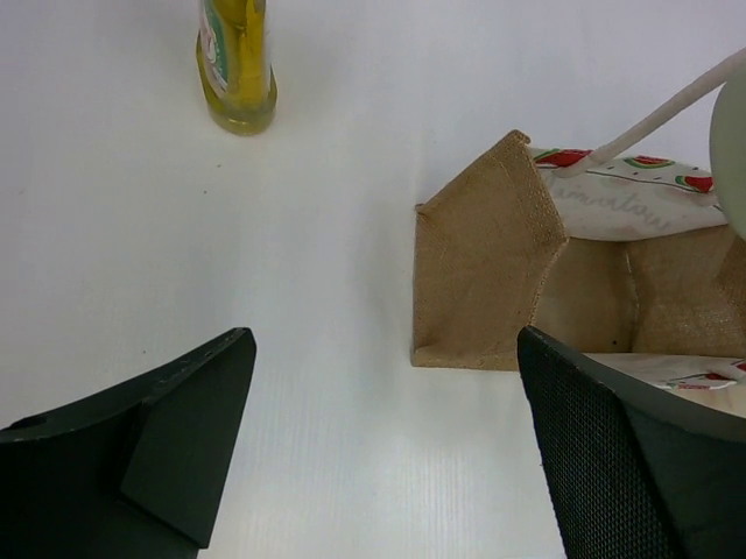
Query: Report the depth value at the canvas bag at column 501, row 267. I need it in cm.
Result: About 30.1 centimeters
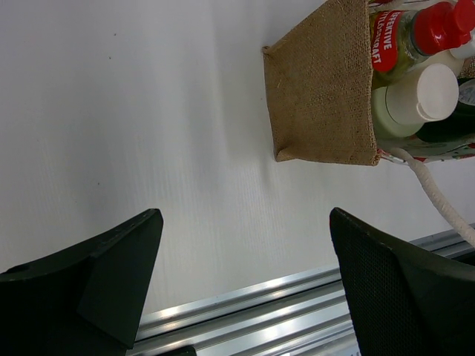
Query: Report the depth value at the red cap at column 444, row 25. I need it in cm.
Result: About 17.8 centimeters
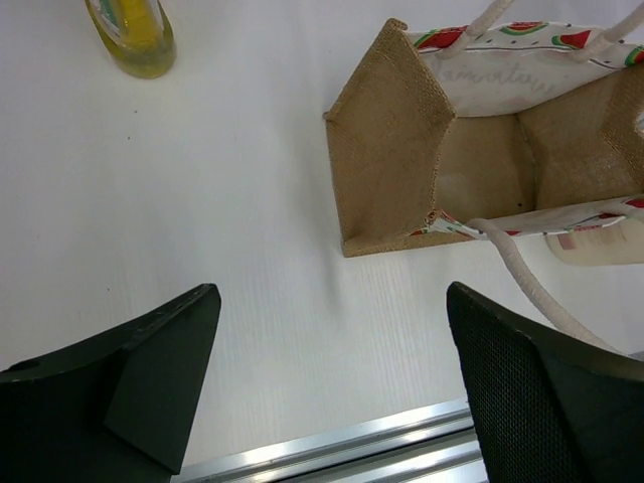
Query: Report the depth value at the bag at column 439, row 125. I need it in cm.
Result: About 24.0 centimeters
